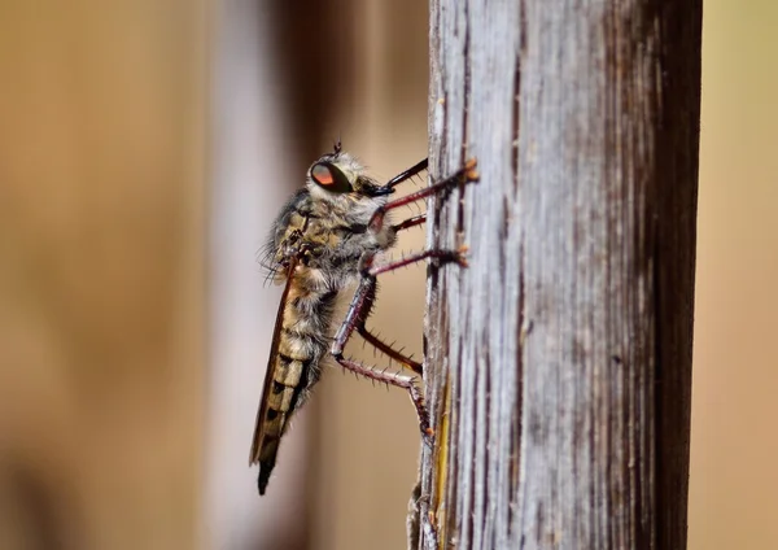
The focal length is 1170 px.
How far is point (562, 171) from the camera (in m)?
0.055
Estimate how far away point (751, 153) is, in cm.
10.9
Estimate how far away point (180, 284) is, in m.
0.128
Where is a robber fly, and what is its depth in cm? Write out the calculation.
Pixel: (324, 270)
Endpoints: (262, 493), (368, 177)
Apparent size = √((368 − 262)² + (493 − 177)²) = 333 px
Physical size ≈ 2.7 cm
Distance from the camera = focal length × physical size / apparent size = 1170 × 2.7 / 333 = 9.5 cm
